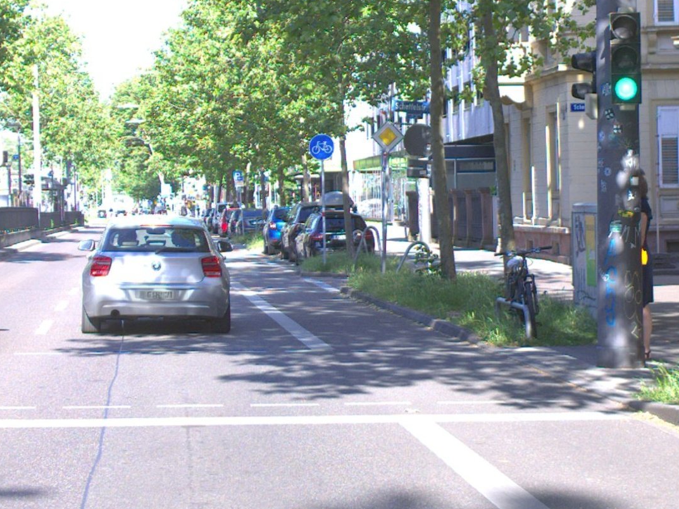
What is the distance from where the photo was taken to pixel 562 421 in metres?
15.4

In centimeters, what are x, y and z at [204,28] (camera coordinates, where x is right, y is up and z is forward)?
(-468, 778, 7478)

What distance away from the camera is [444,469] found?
1271cm

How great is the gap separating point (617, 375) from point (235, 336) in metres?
7.03

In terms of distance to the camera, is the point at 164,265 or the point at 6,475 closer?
the point at 6,475

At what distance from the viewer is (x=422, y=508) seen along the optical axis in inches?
433

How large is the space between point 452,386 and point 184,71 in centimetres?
5684

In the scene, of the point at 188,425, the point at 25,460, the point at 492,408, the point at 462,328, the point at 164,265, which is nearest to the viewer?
the point at 25,460

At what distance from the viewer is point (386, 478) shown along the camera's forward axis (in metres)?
12.2

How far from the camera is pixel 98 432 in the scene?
14.9 metres

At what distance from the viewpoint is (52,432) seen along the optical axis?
14.8 m

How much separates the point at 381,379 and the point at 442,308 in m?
11.7

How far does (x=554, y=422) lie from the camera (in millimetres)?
15357

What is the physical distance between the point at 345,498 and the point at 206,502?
76 cm

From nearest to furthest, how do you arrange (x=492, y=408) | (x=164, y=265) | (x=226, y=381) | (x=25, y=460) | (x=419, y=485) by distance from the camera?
(x=419, y=485)
(x=25, y=460)
(x=492, y=408)
(x=226, y=381)
(x=164, y=265)

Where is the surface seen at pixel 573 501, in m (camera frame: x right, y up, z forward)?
(1.21, -1.27, 11.30)

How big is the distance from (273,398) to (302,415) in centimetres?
168

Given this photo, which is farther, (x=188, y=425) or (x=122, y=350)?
(x=122, y=350)

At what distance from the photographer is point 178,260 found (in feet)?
81.1

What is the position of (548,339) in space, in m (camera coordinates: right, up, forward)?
(2.24, -0.91, 23.17)

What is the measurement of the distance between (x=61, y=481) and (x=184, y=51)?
207 ft

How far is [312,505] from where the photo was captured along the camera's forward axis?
11137mm

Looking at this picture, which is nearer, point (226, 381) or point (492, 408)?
point (492, 408)
